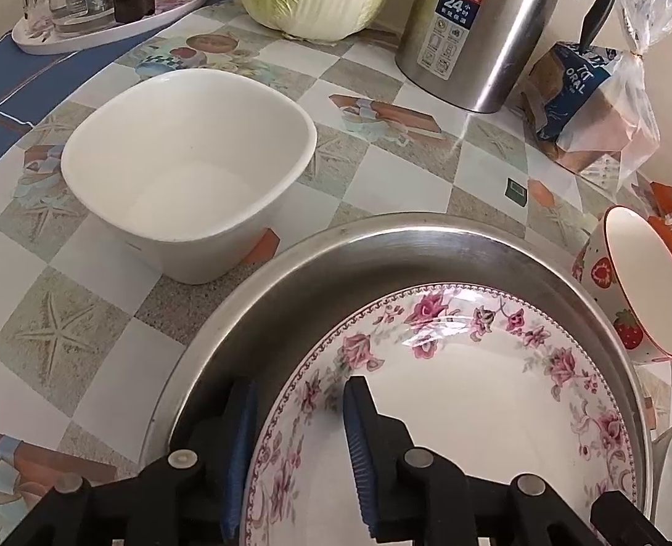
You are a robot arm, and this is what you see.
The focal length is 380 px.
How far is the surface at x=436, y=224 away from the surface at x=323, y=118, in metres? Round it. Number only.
0.16
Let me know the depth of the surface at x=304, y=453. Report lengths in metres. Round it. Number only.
0.11
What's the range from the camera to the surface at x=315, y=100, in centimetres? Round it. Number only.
28
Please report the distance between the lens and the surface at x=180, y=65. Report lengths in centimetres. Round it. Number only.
28
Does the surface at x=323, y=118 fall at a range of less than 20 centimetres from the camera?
No.
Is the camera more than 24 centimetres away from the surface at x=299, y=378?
No.
